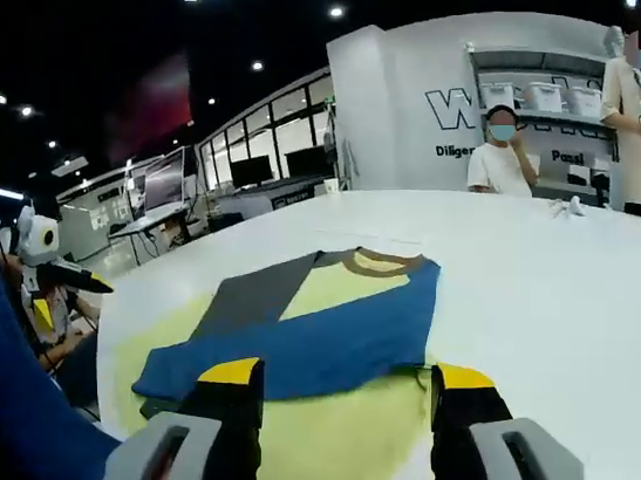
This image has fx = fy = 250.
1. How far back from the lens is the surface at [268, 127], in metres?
4.34
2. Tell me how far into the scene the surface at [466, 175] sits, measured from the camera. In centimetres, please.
226
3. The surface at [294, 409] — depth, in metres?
0.16
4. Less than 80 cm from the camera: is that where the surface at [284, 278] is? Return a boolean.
True
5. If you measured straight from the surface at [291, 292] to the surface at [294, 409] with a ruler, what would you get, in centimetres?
20
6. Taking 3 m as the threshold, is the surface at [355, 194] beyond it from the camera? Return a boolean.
False
